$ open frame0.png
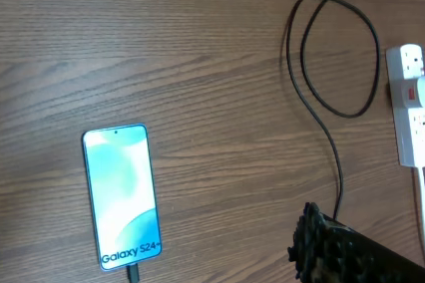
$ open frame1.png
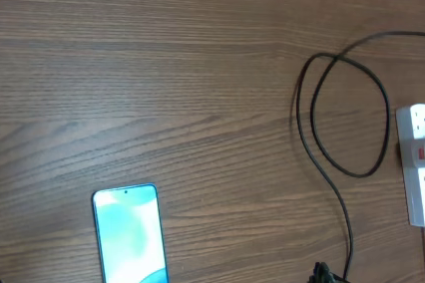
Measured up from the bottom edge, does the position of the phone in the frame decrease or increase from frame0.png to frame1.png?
decrease
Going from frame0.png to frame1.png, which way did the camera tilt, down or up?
up
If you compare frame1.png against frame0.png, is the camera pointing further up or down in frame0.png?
down
